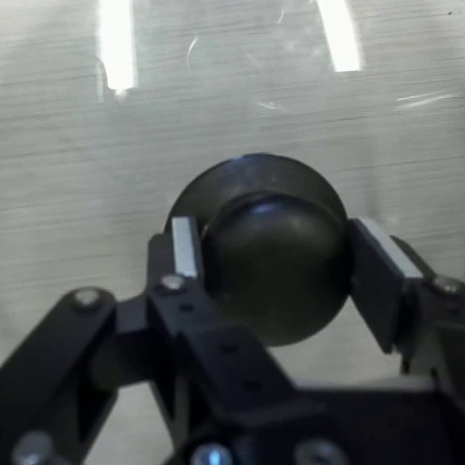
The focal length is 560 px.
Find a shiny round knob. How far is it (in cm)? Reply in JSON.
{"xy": [278, 291], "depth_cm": 15.5}
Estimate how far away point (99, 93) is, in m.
0.255
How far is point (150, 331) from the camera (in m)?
0.117
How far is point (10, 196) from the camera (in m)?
0.263
